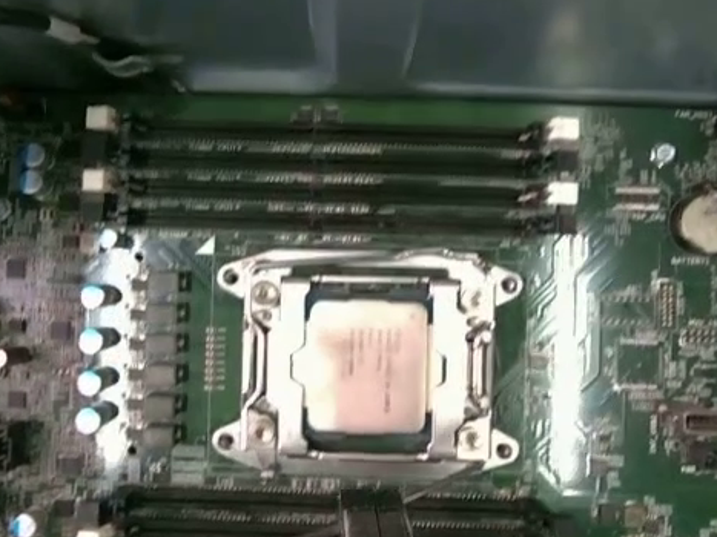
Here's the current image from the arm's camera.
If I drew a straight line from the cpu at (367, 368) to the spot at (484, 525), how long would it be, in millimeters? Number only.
66
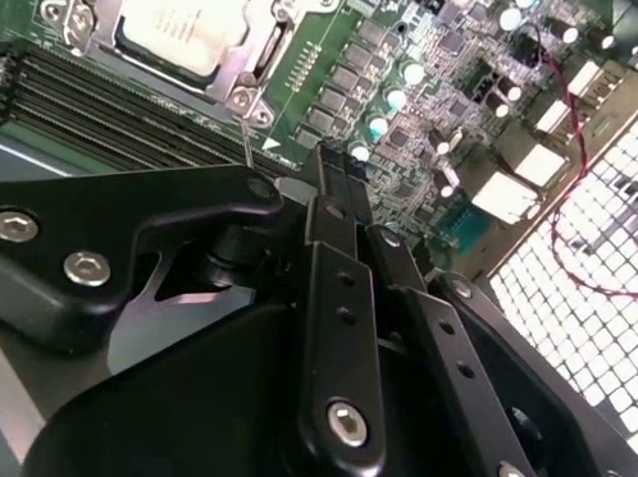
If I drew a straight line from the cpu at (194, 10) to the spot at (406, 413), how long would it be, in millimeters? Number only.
167
